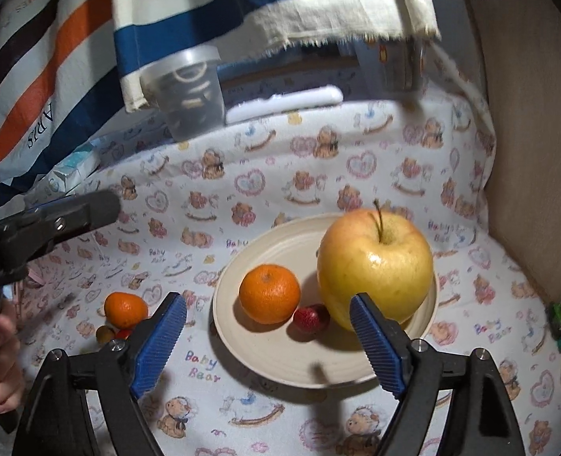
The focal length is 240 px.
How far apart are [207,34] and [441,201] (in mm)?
381

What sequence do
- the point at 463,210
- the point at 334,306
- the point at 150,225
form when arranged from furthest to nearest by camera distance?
the point at 150,225 → the point at 463,210 → the point at 334,306

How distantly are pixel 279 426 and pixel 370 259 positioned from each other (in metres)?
0.13

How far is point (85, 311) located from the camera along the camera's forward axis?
0.25 metres

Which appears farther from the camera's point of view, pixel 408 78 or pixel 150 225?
pixel 150 225

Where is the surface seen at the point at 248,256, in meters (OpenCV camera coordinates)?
(-0.034, 0.031, 0.258)

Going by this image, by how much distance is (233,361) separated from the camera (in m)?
0.17

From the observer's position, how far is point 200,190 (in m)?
0.29

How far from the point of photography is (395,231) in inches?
6.14

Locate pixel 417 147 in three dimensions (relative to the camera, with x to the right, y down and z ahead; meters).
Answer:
(0.162, -0.094, 0.242)

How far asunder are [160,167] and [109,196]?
0.617ft

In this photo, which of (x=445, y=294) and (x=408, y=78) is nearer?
(x=445, y=294)

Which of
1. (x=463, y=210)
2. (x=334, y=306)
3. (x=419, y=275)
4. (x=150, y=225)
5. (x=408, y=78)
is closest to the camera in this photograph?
(x=419, y=275)

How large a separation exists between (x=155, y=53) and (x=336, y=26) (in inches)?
9.68

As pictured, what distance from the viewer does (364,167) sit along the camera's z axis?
0.870 feet

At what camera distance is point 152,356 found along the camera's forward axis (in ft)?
0.22

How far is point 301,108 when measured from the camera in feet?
0.82

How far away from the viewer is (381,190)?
27.1 cm

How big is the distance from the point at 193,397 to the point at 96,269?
0.33m

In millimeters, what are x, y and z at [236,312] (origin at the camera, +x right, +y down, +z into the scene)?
(-40, 77, 210)

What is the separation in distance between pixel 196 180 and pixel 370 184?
8.31 inches

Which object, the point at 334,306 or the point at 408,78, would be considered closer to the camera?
the point at 334,306

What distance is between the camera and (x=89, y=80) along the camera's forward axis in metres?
0.22
